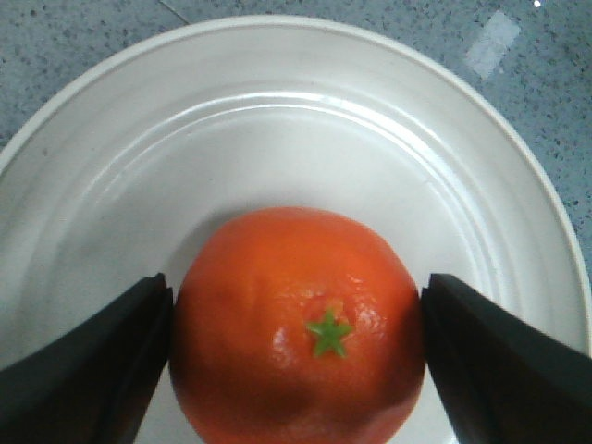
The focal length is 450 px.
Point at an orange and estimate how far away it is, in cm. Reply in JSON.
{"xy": [301, 324], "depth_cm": 9.6}
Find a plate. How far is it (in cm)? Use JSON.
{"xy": [278, 111], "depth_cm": 16.7}
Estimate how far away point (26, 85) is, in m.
0.157
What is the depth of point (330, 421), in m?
0.094
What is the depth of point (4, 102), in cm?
15.4
